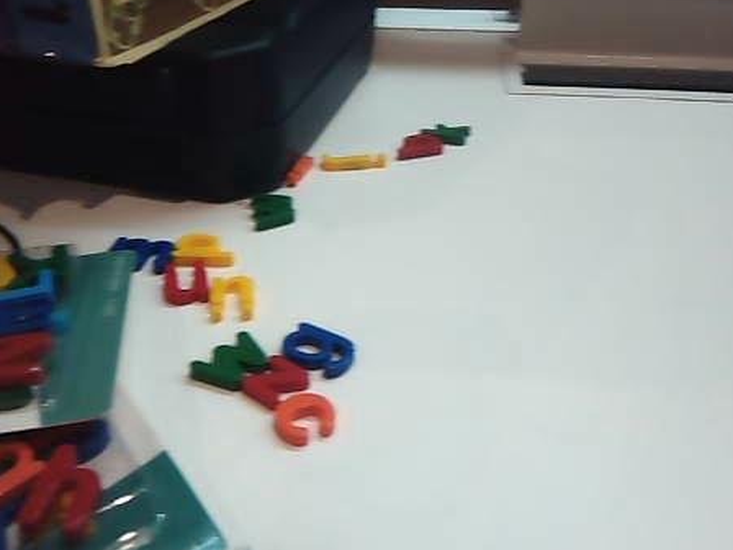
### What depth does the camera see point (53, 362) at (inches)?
10.5 in.

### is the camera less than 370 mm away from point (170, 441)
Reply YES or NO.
YES.

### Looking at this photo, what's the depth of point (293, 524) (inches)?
9.8 in.

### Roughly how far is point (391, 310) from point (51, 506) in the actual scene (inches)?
6.8 in.

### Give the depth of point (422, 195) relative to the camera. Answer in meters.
0.439 m.

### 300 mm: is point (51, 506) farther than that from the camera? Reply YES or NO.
NO.

